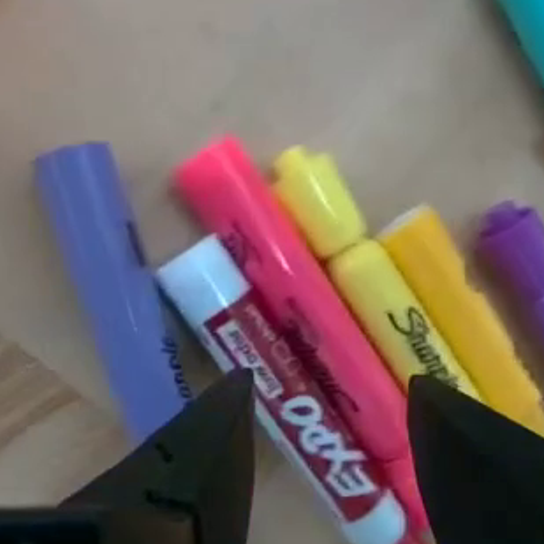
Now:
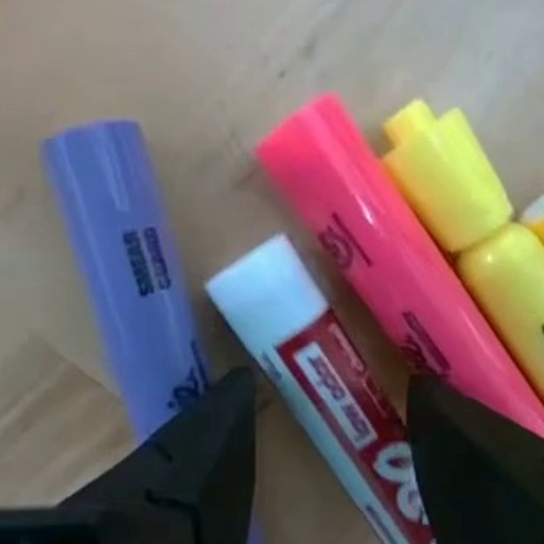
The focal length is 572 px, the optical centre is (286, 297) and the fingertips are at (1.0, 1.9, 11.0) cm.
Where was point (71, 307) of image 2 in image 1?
[19, 293]
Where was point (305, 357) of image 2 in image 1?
[225, 329]
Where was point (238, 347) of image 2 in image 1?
[178, 320]
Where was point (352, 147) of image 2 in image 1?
[249, 176]
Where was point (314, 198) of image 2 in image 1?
[221, 211]
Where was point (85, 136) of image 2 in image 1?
[71, 153]
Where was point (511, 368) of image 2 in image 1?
[365, 343]
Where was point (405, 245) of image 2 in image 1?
[289, 250]
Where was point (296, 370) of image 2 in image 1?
[220, 339]
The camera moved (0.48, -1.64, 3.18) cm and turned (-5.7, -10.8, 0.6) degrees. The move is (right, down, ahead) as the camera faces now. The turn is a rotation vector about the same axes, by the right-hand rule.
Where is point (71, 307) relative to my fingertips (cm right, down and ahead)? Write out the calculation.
Same point in image 1: (19, 293)
Lens distortion: small
With the camera's turn undone = (19, 293) rotated by (5.7, 10.8, -0.6) degrees = (140, 240)
Disparity in x = 140 - 71 = 69 px
Pixels from centre = 140 - 286 = -146 px
Depth = (focal length * move right - pixels from centre * move ahead) / disparity = (572 * 0.48 - (-146) * 3.18) / 69 = (274.56 - (-464.28)) / 69 = 738.84 / 69 = 10.7 cm
Right of the camera = (x - centre x) * depth / focal length = (71 - 286) * 10.7 / 572 = -4.0 cm
Down from the camera = (y - centre y) * depth / focal length = (307 - 297) * 10.7 / 572 = 0.2 cm
Offset = (right, down, depth) - fingertips = (-4.0, 0.2, 10.7) - (1.0, 1.9, 11.0) = (-5.0, -1.7, -0.3) cm
Would closing now pinch that exact spot? no
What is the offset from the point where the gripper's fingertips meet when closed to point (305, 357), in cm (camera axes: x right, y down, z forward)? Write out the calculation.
Same point in image 1: (225, 329)
Lens distortion: small
With the camera's turn undone = (225, 329) rotated by (5.7, 10.8, -0.6) degrees = (333, 272)
Disparity in y = 272 - 357 = -85 px
Pixels from centre = 272 - 297 = -25 px
Depth = (focal length * move down - pixels from centre * move ahead) / disparity = (572 * (-1.64) - (-25) * 3.18) / (-85) = (-938.08 - (-79.5)) / (-85) = -858.58 / (-85) = 10.1 cm
Right of the camera = (x - centre x) * depth / focal length = (305 - 286) * 10.1 / 572 = 0.3 cm
Down from the camera = (y - centre y) * depth / focal length = (357 - 297) * 10.1 / 572 = 1.1 cm
Offset = (right, down, depth) - fingertips = (0.3, 1.1, 10.1) - (1.0, 1.9, 11.0) = (-0.7, -0.8, -0.9) cm
Would closing now pinch that exact spot? maybe
